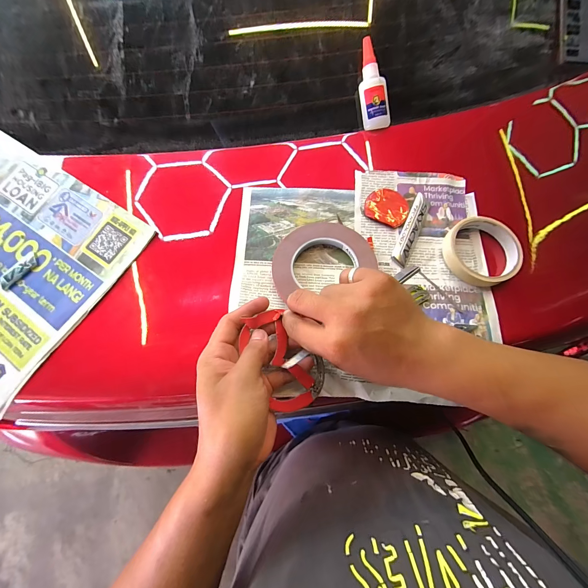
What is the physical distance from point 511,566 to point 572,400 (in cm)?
12.5

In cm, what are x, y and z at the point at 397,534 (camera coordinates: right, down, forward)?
(8.5, 19.7, 22.9)

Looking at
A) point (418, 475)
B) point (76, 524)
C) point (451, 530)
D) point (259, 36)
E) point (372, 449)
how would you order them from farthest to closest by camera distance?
point (76, 524)
point (259, 36)
point (372, 449)
point (418, 475)
point (451, 530)

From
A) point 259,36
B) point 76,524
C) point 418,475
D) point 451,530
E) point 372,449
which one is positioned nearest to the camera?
point 451,530

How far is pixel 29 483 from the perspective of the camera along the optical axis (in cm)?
130.0

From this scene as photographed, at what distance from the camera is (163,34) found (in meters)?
0.40

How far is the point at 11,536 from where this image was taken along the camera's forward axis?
1237mm

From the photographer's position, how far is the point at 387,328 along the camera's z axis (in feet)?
0.73

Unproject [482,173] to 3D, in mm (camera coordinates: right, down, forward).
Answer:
(1038, -661, 1534)

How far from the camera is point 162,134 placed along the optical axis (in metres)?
0.42

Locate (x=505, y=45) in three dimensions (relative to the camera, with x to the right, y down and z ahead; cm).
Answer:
(33.6, -39.3, 44.2)

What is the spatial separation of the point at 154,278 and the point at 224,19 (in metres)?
0.38

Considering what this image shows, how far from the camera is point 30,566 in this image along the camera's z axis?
1206mm

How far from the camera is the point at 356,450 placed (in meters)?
0.34

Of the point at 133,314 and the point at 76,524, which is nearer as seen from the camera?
the point at 133,314

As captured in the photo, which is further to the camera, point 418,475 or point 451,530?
point 418,475

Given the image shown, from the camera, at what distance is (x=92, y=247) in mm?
372

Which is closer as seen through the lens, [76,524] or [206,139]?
[206,139]

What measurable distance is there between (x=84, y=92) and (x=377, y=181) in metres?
0.45

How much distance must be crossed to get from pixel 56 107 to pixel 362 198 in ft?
1.55

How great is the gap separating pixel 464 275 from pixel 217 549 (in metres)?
0.38

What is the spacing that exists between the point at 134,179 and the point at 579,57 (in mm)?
730

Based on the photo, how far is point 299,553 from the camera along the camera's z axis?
0.767 feet
